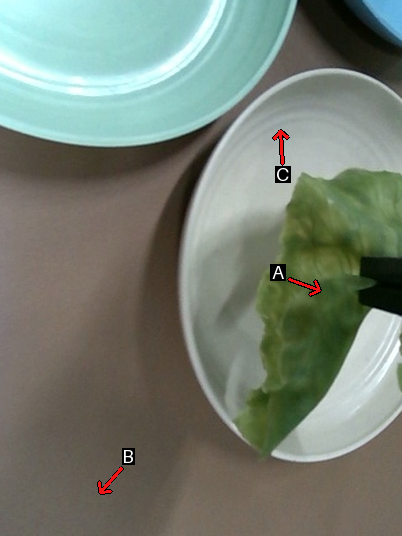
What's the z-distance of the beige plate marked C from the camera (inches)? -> 8.9
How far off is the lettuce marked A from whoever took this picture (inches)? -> 6.0
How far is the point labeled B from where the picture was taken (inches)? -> 8.2
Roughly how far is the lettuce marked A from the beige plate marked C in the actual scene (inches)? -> 4.0
